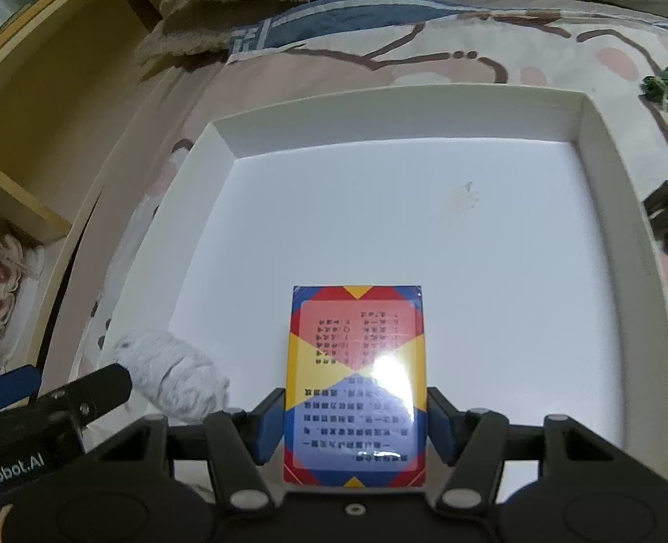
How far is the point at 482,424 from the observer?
0.263 ft

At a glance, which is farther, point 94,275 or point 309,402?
point 94,275

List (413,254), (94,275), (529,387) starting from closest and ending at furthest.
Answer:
(529,387) < (413,254) < (94,275)

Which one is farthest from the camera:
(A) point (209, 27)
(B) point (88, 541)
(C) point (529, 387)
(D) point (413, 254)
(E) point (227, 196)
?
(A) point (209, 27)

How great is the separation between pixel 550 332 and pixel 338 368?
0.409ft

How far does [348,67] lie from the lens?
36.1 cm

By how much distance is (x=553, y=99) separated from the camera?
21.0cm

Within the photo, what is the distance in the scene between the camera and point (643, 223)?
140mm

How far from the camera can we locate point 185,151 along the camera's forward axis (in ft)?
1.122

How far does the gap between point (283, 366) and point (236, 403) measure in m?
0.039

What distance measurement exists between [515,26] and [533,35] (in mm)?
25

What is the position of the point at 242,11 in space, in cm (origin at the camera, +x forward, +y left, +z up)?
(45.5, 15.0, 41.4)

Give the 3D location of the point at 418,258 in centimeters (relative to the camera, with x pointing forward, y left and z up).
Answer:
(22.4, -5.3, 0.8)

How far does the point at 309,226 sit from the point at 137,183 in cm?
30.3

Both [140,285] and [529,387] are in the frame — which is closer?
[529,387]

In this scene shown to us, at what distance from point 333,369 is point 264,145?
0.817ft

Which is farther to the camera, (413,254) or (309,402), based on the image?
(413,254)

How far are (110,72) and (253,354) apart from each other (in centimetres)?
83.8

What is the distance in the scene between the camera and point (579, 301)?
17.5 centimetres

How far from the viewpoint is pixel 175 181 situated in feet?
0.894

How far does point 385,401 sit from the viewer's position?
0.126m

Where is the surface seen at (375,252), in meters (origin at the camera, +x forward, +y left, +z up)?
(0.236, -0.027, 0.013)

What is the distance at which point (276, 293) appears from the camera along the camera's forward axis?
244 millimetres
